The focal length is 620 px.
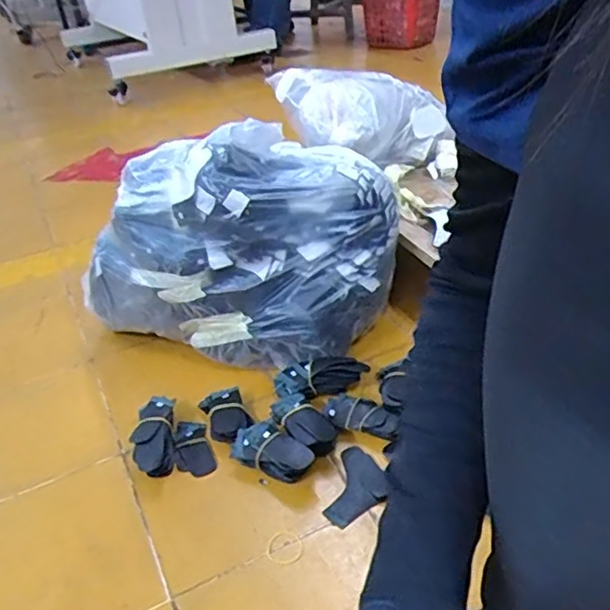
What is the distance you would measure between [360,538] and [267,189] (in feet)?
1.28

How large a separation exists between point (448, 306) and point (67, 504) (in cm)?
47.8

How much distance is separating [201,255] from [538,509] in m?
0.52

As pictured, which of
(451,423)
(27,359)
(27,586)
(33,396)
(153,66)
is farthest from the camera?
(153,66)

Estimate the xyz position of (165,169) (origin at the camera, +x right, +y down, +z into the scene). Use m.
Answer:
(-0.172, -0.167, 0.760)

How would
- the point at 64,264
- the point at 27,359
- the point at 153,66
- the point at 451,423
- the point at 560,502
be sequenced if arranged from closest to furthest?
the point at 560,502
the point at 451,423
the point at 27,359
the point at 64,264
the point at 153,66

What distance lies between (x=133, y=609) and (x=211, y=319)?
0.34 meters

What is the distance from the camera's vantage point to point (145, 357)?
858 millimetres

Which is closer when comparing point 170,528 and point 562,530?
point 562,530

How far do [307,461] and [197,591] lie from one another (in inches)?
6.22

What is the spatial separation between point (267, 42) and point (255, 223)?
1945 millimetres

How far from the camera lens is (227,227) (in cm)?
70.4

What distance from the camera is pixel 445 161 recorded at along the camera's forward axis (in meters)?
0.98

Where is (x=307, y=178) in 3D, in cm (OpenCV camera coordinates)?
(0.3, -15.3, 74.0)

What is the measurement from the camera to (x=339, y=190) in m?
0.74

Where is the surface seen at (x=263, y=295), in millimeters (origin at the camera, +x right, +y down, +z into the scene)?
(-50, -11, 744)

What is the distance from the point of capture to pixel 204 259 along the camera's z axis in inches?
28.78

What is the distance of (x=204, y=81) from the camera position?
2.19m

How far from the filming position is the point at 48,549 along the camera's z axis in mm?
607

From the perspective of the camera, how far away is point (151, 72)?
6.766ft

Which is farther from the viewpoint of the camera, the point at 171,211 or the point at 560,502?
the point at 171,211

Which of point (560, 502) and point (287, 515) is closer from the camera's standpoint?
point (560, 502)

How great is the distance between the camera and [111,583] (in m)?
0.57
